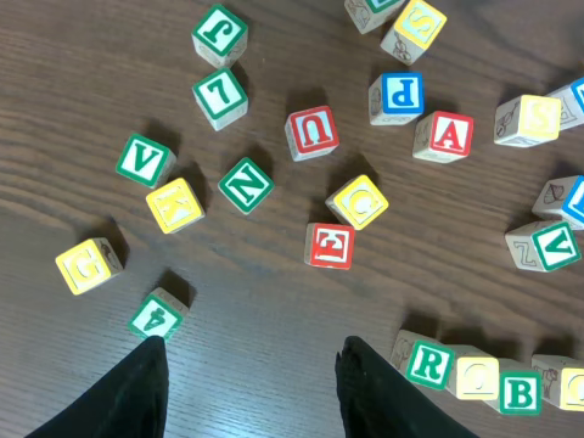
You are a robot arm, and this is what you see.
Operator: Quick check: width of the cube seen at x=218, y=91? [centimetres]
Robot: 3.1 cm
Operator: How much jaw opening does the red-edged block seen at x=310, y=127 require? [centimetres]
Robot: 3.4 cm
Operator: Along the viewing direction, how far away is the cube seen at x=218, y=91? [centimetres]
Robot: 27.9 cm
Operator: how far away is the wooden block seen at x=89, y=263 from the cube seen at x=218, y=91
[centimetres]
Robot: 15.0 cm
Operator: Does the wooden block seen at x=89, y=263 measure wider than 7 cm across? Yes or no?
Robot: no
